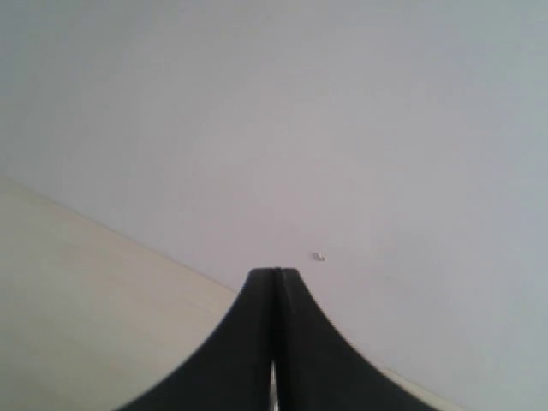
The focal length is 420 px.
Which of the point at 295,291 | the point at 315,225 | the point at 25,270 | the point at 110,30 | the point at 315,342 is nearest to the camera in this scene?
the point at 315,342

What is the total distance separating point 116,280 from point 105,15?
14.41 inches

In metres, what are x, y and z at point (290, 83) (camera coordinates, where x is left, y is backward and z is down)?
(-0.027, -0.616, -0.150)

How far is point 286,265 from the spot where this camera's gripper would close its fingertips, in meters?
0.585

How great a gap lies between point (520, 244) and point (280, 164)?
0.403 meters

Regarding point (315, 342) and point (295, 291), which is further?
point (295, 291)

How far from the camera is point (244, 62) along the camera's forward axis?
0.609m

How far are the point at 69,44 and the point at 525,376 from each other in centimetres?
91.6

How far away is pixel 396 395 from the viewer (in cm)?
6.2

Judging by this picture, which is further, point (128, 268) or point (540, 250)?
point (540, 250)

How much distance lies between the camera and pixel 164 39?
0.603 metres

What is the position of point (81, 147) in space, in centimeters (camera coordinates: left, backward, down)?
(29.1, -64.6, -5.9)

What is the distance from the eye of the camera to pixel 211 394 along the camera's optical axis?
61 millimetres

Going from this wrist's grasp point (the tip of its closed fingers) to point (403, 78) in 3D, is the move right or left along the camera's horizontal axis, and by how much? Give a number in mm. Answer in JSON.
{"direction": "right", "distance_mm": 188}

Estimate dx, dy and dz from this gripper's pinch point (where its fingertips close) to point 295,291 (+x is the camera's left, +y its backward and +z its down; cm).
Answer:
(-0.4, 2.0, -0.7)

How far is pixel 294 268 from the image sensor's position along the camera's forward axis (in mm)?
696

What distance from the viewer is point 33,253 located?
1.736ft

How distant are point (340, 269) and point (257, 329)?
0.632 metres

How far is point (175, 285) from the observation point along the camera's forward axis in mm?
634

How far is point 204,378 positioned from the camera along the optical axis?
6.6 centimetres

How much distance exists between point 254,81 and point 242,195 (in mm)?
175

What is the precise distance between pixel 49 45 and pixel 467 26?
1.938ft

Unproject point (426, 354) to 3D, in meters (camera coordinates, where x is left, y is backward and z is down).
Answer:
(-0.266, -0.735, 0.290)

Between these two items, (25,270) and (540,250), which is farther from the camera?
(540,250)

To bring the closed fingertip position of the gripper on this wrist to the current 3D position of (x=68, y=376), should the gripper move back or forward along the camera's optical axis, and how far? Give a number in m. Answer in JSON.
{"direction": "forward", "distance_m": 0.269}

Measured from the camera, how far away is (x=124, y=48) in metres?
0.607

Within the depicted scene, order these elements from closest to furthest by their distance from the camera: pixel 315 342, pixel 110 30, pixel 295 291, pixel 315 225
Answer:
pixel 315 342 < pixel 295 291 < pixel 110 30 < pixel 315 225
